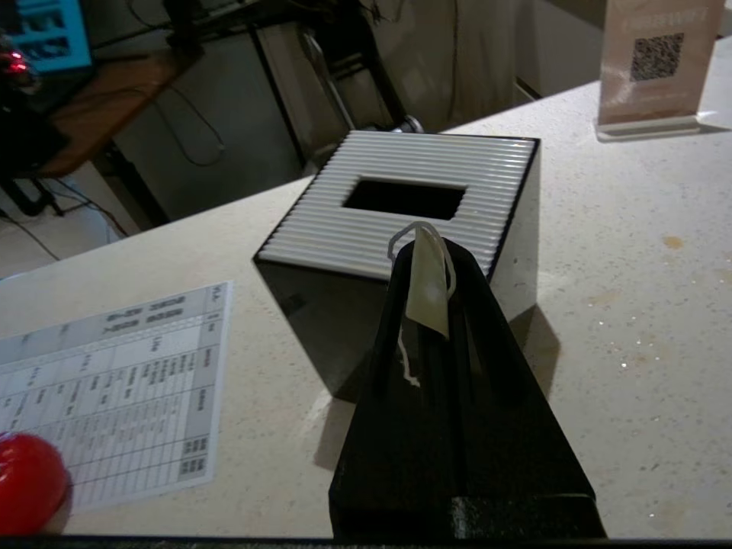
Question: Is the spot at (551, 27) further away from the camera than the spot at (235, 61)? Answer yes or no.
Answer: No

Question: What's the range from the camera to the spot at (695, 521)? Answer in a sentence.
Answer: It's roughly 10.5 in from the lens.

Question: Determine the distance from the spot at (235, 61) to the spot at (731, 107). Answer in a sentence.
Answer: It comes to 61.7 in.

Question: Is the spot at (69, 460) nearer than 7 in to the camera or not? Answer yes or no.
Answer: No

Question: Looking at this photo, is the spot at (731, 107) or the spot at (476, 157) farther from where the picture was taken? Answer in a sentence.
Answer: The spot at (731, 107) is more distant.

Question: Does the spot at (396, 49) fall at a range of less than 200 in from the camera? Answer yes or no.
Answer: Yes

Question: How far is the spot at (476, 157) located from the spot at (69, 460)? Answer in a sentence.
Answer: I'd say 14.9 in.

